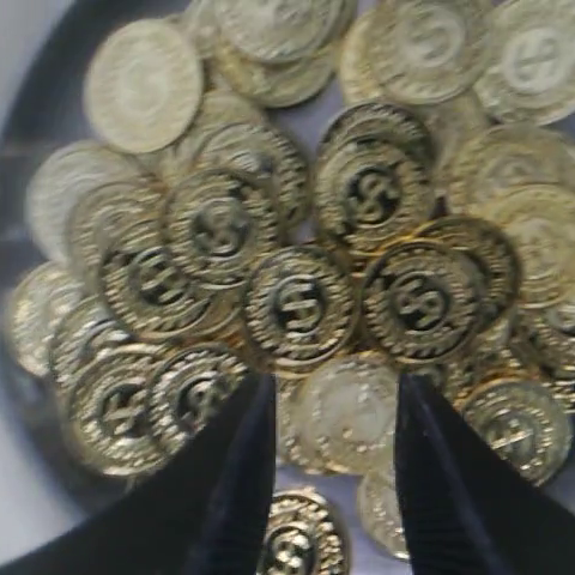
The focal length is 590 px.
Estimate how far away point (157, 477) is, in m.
0.08
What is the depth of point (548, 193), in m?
0.16
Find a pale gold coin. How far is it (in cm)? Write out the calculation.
Position in the image: (144, 78)
Edges: (114, 145), (174, 26)
Apparent span = √((174 - 114)² + (145 - 26)²) = 133 px
Actual span ≈ 3.6 cm
Distance = focal length · actual span / apparent span = 590 · 3.6 / 133 = 16.0 cm
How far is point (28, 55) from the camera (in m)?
0.16
